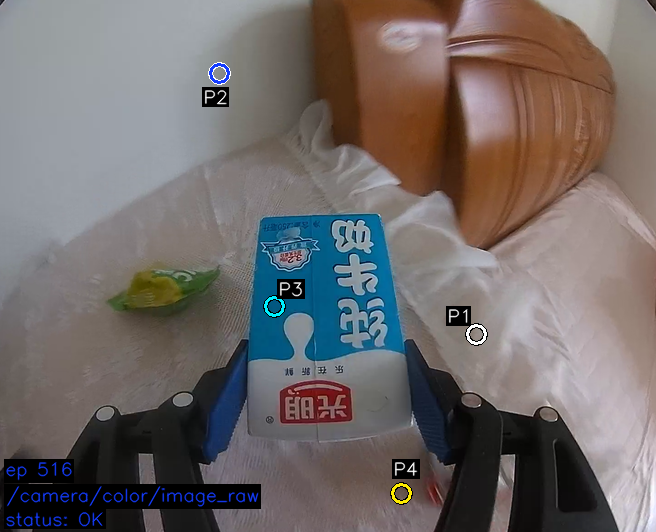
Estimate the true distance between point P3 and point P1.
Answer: The estimated distance from point P1 to point P3 is 14.0 cm.
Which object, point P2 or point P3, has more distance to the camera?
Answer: Of point P2 and point P3, the more remote from the camera is point P2.
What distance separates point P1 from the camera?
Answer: In this image, the depth of point P1 is roughly 16.8 cm.
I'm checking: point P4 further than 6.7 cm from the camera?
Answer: Yes
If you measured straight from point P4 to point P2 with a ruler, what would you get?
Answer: Straight-line distance, point P4 to point P2: 41.5 cm.
